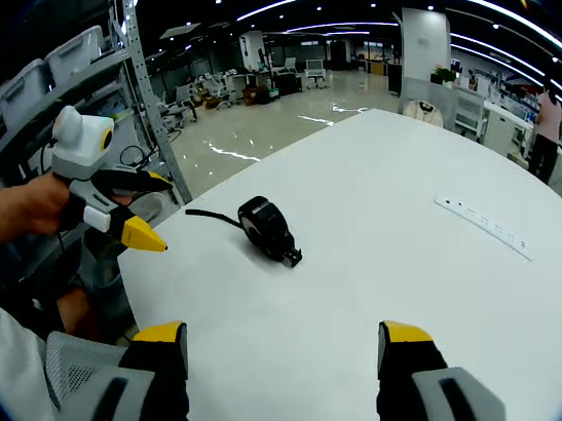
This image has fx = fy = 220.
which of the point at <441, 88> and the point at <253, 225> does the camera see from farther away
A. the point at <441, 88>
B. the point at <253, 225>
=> A. the point at <441, 88>
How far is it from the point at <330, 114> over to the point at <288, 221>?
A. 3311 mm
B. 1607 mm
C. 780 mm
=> A. 3311 mm
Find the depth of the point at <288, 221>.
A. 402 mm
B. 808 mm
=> A. 402 mm
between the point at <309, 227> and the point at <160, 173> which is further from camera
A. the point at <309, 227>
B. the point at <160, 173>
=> B. the point at <160, 173>
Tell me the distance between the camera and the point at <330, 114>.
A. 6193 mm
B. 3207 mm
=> B. 3207 mm
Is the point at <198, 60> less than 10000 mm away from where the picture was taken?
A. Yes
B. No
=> A. Yes
